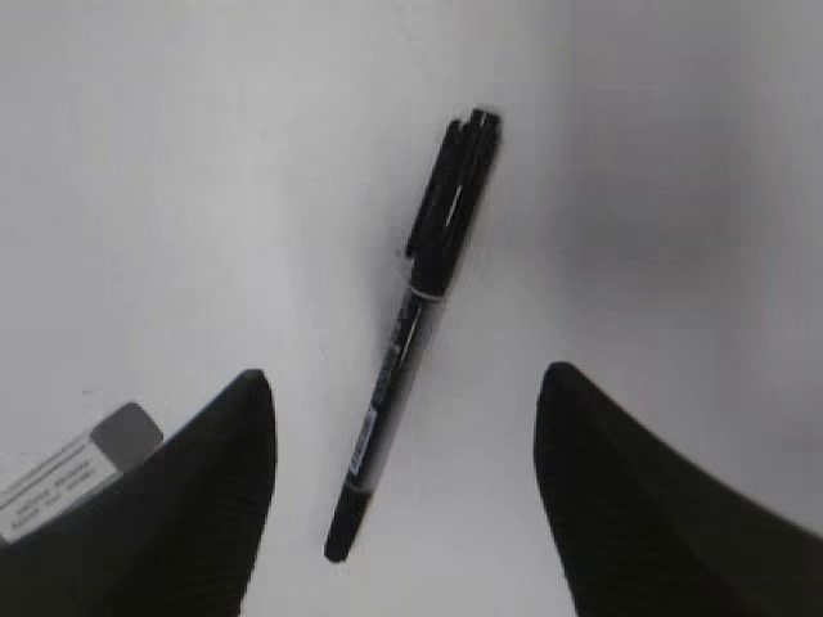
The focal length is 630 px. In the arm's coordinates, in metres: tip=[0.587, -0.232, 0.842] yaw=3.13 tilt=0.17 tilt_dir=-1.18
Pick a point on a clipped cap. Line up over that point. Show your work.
Clipped cap: at (448, 232)
Going straight down, the gripper lands at: (417, 327)
Gap right in the picture ≈ 0.008 m
Gap up in the picture ≈ 0.026 m
Picture right, in the arm's axes = (cos(yaw), sin(yaw)) = (cos(3.13), sin(3.13)) = (-1.000, 0.012)
Picture up, in the arm's axes = (-sin(yaw), cos(yaw)) = (-0.012, -1.000)
Move = gap right × picture right + gap up × picture up = 0.008 × (-1.000, 0.012) + 0.026 × (-0.012, -1.000) = (-0.008, -0.026) m
Target = tip + move = (0.587, -0.232) + (-0.008, -0.026) = (0.579, -0.258) m
Distance to move = √((-0.008)² + (-0.026)²) = 0.027 m
Already lined up (within 0.02 m)? 0.027 ≥ 0.02, so no
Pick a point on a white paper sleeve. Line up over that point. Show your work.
White paper sleeve: at (79, 465)
Going straight down, the gripper lands at: (417, 327)
Gap right in the picture ≈ -0.096 m
Gap up in the picture ≈ -0.041 m
Picture right, in the arm's axes = (cos(yaw), sin(yaw)) = (cos(3.13), sin(3.13)) = (-1.000, 0.012)
Picture up, in the arm's axes = (-sin(yaw), cos(yaw)) = (-0.012, -1.000)
Move = gap right × picture right + gap up × picture up = -0.096 × (-1.000, 0.012) + (-0.041) × (-0.012, -1.000) = (0.096, 0.040) m
Target = tip + move = (0.587, -0.232) + (0.096, 0.040) = (0.683, -0.192) m
Distance to move = √(0.096² + 0.040²) = 0.104 m
Already lined up (within 0.02 m)? 0.104 ≥ 0.02, so no
